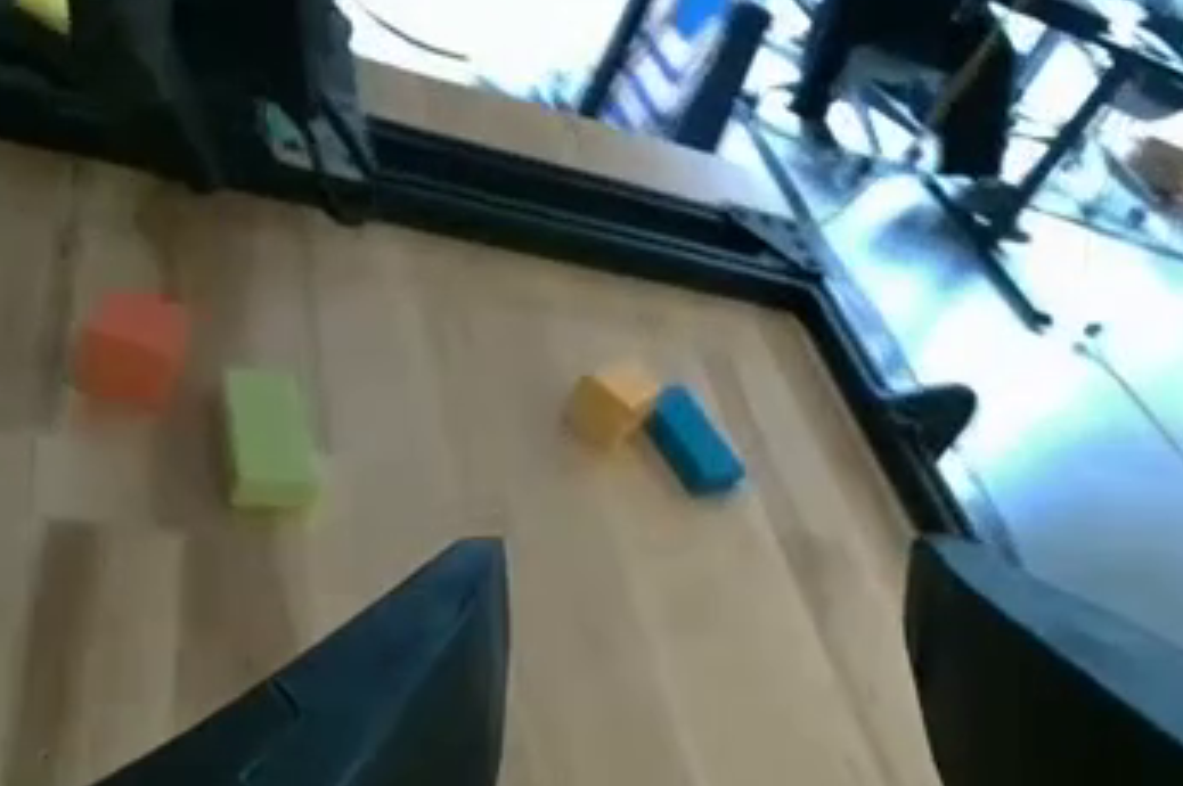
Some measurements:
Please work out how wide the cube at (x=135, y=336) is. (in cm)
A gripper closing on the cube at (x=135, y=336) needs an opening of about 3.6 centimeters.
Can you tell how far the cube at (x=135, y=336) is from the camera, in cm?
The cube at (x=135, y=336) sits 40.6 centimeters from the camera.
